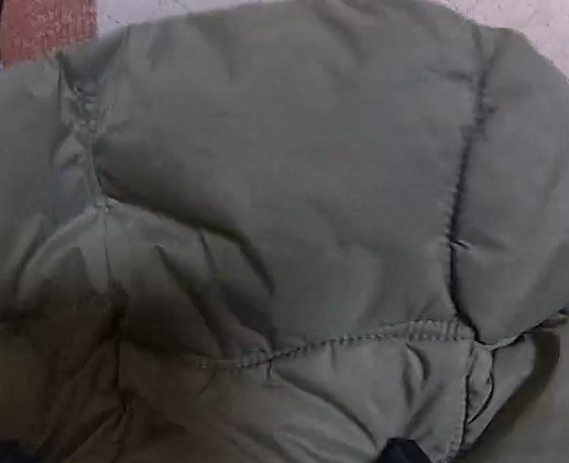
How far apart are the puffy grey-olive quilted jacket located at (263, 248) and point (338, 328) in real space, point to point in cm? Digits only. Answer: 2.9
How far off is point (228, 176) from whoever took this picture in cm? Digits only. Answer: 10.3
From point (177, 461), how far is point (474, 219) in cm? Digits only. Answer: 10.0
Depth reading at the puffy grey-olive quilted jacket located at (263, 248) in cm? Digits only. Answer: 10.4
Tell me the distance from the viewpoint to point (303, 197). Answer in cm. Digits only. Answer: 10.4
Point (252, 362) — depth in cm? Digits only. Answer: 10.7
